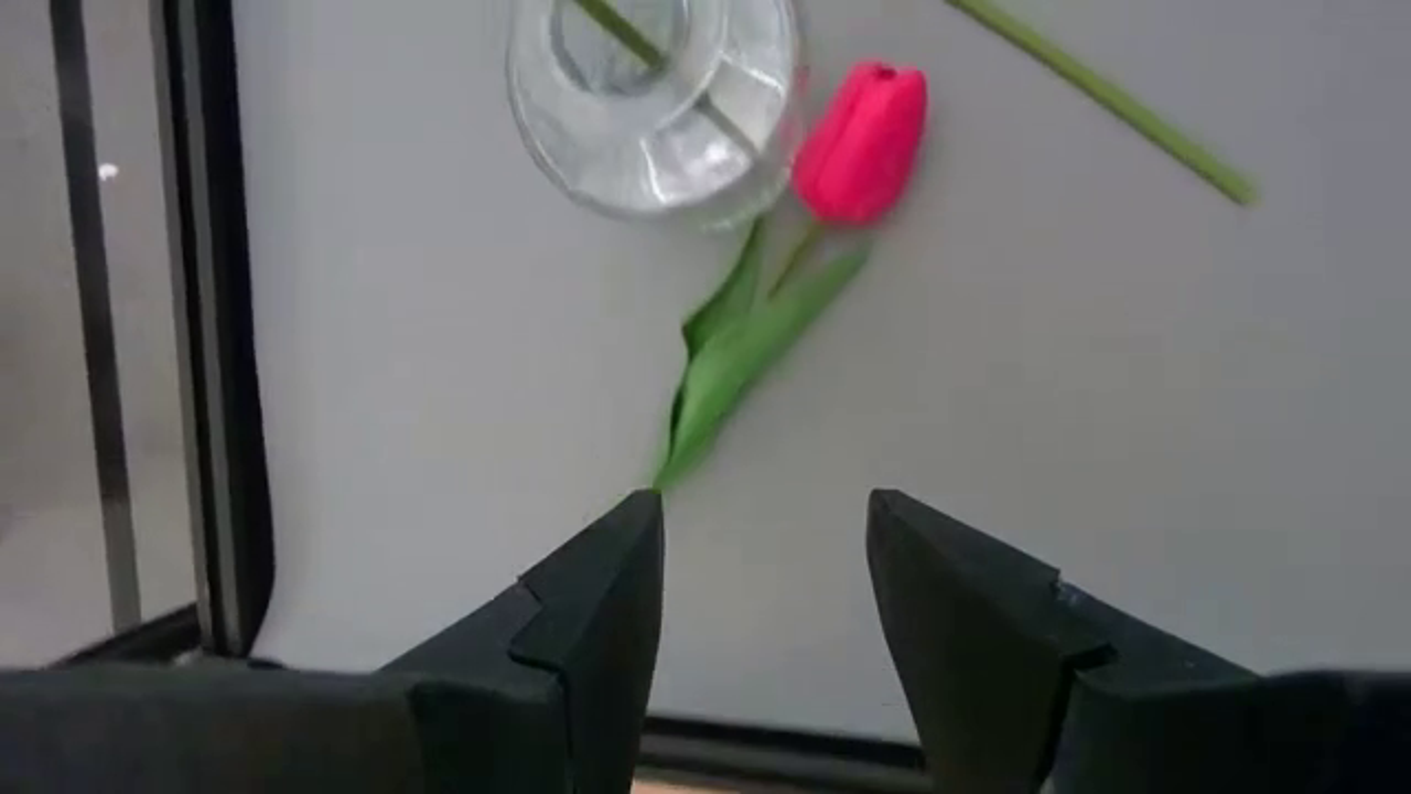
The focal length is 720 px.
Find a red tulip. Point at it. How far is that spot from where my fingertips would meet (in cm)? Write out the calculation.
Where the fingertips would meet: pixel (777, 528), depth: about 11.0 cm
Red tulip: pixel (854, 162), depth: about 20.3 cm
Forward = object depth - fingertip depth = 20.3 - 11.0 = 9.3 cm
Right of the fingertips: about 3.1 cm
Down from the fingertips: about -8.8 cm
Distance = sqrt(forward^2 + right^2 + down^2) = sqrt(9.3^2 + 3.1^2 + (-8.8)^2) = 13.2 cm
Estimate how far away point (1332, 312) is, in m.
0.20
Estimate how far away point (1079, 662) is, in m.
0.06
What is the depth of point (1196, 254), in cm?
20.7
